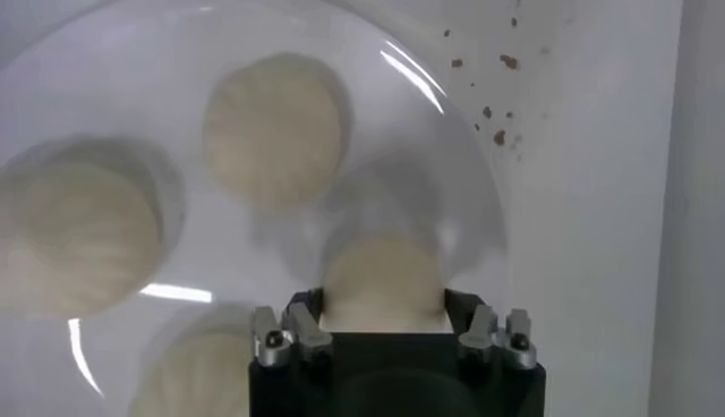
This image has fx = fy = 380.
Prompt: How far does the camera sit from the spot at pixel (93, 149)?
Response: 204 mm

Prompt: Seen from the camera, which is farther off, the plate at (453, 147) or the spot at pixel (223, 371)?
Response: the plate at (453, 147)

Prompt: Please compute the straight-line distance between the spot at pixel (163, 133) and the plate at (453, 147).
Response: 175 mm

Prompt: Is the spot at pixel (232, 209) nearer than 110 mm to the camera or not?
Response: no

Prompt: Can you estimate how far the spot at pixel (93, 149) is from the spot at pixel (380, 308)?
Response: 186 mm

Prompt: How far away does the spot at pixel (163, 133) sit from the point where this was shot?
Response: 215 mm

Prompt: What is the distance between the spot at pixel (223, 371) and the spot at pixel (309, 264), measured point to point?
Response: 76 mm

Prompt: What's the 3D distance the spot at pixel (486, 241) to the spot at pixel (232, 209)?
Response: 163 mm

